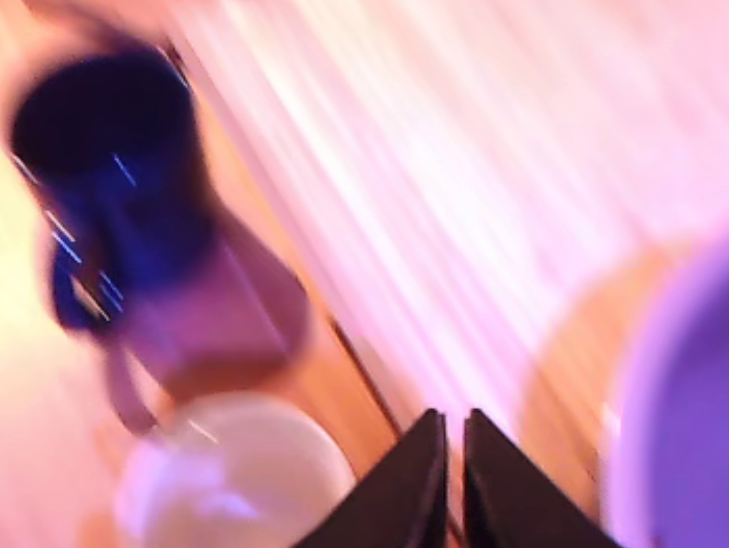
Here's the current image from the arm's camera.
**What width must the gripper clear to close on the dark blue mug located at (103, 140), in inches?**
Roughly 2.8 inches.

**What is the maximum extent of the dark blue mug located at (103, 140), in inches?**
Roughly 4.7 inches.

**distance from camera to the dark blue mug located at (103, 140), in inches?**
Roughly 18.3 inches.

